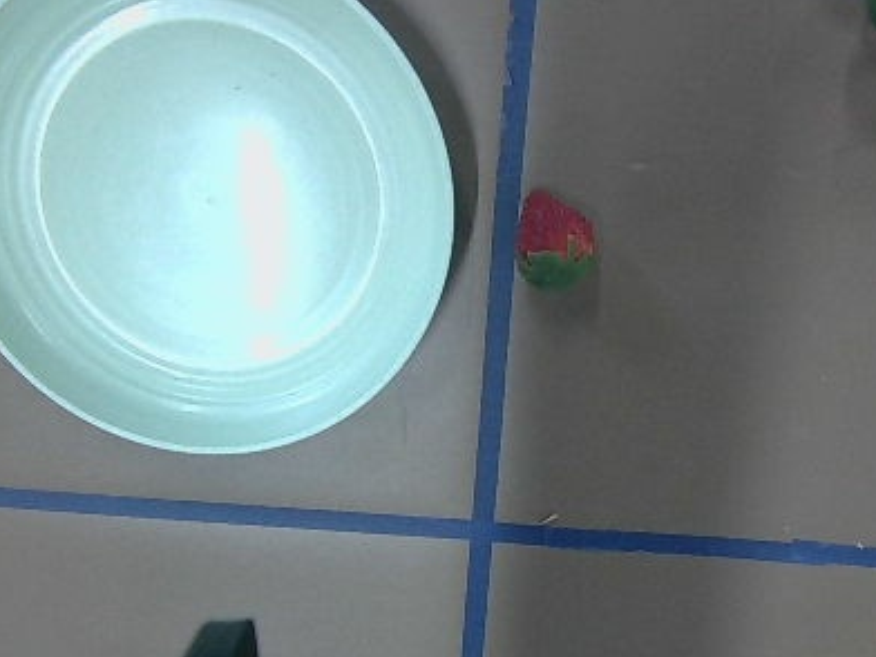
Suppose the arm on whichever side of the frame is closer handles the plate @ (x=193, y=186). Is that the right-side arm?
no
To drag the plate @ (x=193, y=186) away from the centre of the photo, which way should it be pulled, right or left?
left
